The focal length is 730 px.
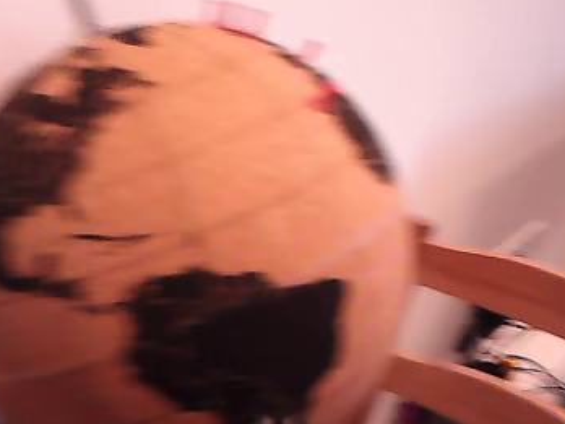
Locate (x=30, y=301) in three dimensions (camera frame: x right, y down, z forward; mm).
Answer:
(-106, 38, 303)

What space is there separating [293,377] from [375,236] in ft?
0.254

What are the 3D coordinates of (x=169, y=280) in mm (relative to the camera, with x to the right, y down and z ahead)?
(-47, 28, 302)

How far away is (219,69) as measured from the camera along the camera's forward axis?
1.123 ft

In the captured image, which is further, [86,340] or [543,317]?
[543,317]

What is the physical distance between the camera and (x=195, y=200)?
30.8 centimetres

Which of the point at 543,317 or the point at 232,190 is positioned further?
the point at 543,317

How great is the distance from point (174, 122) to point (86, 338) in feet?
0.327

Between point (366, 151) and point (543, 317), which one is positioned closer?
point (366, 151)

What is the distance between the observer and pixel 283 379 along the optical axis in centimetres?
32.0

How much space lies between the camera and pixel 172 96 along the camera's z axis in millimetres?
326

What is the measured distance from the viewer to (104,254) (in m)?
0.301

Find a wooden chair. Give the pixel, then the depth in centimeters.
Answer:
(531,411), 76.6 centimeters

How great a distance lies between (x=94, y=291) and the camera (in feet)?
0.986

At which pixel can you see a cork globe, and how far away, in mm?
[168, 239], 303 mm

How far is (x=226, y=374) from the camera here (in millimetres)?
311

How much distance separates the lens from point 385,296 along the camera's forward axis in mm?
355

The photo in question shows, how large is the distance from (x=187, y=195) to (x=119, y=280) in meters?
0.045

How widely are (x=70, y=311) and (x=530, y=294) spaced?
1.886 feet
